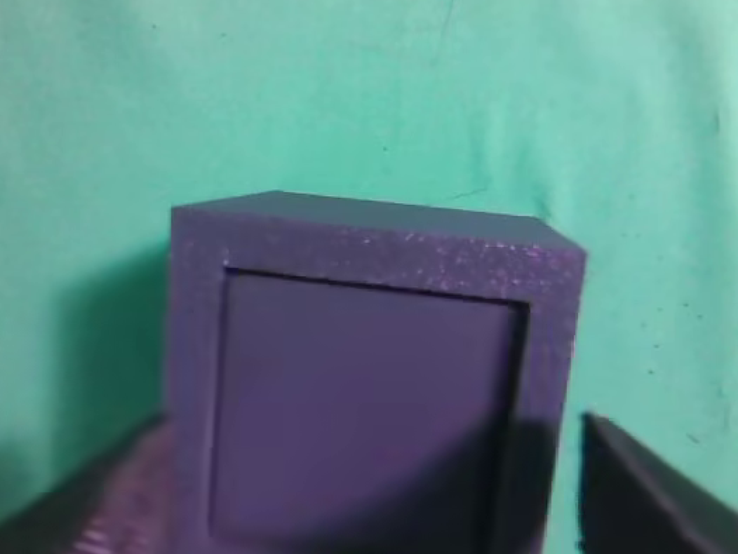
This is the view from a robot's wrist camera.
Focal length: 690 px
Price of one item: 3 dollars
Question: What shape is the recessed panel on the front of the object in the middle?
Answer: Roughly square

Question: Estimate the distance between the camera and the spot at pixel (636, 68).
Answer: About 7.8 inches from the camera.

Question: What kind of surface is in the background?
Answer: It is a green surface with some small dark marks and faint creases.

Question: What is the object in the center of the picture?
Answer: A purple box-like block

Question: Please report the distance between the lens and the spot at pixel (571, 145).
Answer: I'd estimate 8.1 inches.

Question: Is the spot at pixel (101, 445) set back farther from the camera than the spot at pixel (453, 253)?
Answer: yes

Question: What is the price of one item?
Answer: 3 dollars

